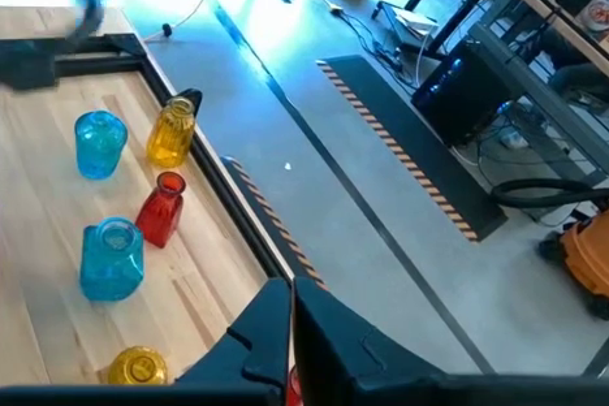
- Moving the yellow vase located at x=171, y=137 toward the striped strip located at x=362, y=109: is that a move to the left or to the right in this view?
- right
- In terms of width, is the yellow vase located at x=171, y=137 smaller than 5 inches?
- yes
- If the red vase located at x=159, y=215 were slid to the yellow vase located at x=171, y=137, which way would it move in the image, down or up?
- up
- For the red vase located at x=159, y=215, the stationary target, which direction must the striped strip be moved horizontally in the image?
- left
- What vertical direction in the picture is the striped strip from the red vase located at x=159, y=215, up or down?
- up
